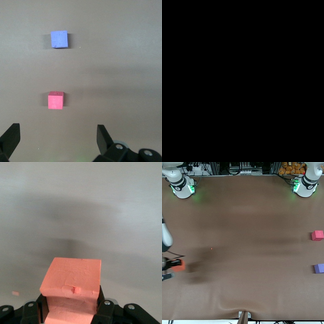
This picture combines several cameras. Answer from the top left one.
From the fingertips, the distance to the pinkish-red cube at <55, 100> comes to 0.378m.
